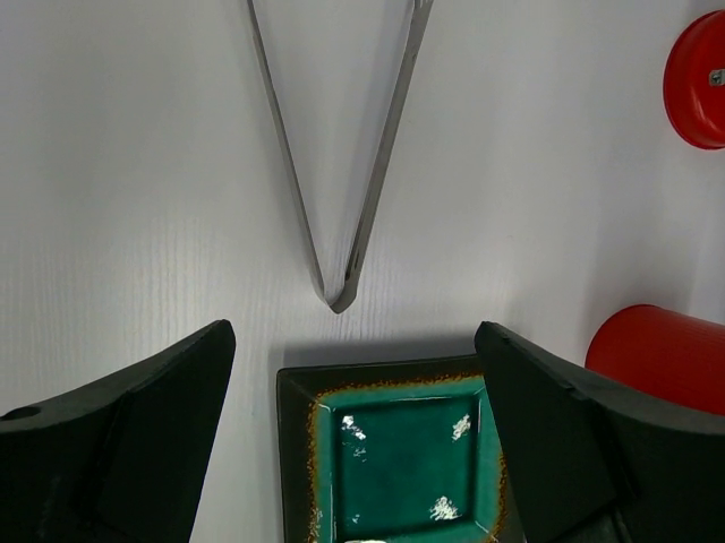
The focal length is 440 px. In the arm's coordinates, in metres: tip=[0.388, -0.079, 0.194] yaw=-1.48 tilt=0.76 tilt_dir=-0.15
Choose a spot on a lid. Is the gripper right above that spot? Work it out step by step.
Lid: pixel (697, 79)
Spot straight below the gripper: (306, 268)
Error right in the image: about 0.302 m
Error up in the image: about 0.149 m
Image right, in the arm's axes = (cos(yaw), sin(yaw)) = (cos(-1.48), sin(-1.48)) = (0.091, -0.996)
Image up, in the arm's axes = (-sin(yaw), cos(yaw)) = (0.996, 0.091)
Move = error right * image right + error up * image up = 0.302 * (0.091, -0.996) + 0.149 * (0.996, 0.091) = (0.176, -0.287) m
Target = tip + move = (0.388, -0.079) + (0.176, -0.287) = (0.564, -0.366) m
Distance to move = sqrt(0.176^2 + (-0.287)^2) = 0.337 m
Lined up (within 0.02 m)? 0.337 >= 0.02, so no
